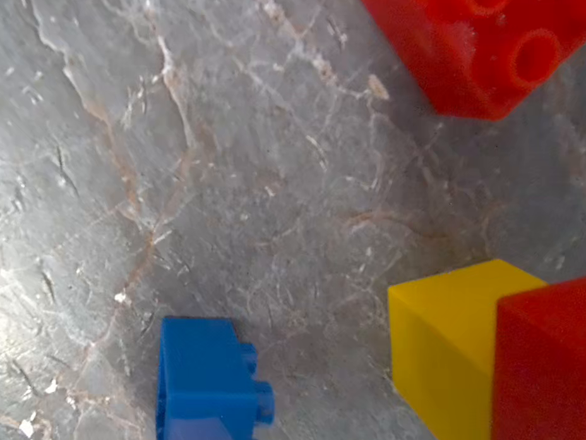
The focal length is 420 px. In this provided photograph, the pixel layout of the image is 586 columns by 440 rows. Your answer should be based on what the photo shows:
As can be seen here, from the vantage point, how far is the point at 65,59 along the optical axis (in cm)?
8.6

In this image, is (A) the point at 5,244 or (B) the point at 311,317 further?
(B) the point at 311,317

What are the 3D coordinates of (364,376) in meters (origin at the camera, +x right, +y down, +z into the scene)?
(0.020, 0.044, 0.135)

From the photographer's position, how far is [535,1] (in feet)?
0.323

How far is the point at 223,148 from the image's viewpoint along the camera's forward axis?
0.338 feet

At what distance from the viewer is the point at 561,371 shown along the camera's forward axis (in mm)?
78

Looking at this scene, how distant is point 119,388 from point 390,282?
81 mm

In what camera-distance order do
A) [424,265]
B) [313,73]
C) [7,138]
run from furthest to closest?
[424,265] → [313,73] → [7,138]

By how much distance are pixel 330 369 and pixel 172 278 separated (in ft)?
0.180

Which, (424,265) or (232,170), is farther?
(424,265)

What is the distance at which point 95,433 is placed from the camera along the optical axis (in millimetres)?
112

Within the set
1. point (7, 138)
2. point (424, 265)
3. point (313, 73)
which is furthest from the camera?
point (424, 265)

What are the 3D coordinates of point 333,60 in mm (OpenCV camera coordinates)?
(8, -34, 107)

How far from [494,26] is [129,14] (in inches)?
2.85

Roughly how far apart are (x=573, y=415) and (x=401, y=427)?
0.247ft

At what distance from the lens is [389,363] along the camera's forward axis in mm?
136

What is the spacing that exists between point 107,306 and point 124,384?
0.024 m

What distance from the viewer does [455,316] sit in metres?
0.112

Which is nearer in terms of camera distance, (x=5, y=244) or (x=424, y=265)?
(x=5, y=244)

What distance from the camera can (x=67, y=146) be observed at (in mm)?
91

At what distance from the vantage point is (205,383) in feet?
0.290

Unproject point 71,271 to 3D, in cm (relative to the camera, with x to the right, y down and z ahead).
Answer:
(-5.6, 1.2, 9.8)

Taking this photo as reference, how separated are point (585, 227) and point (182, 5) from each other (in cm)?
12.2
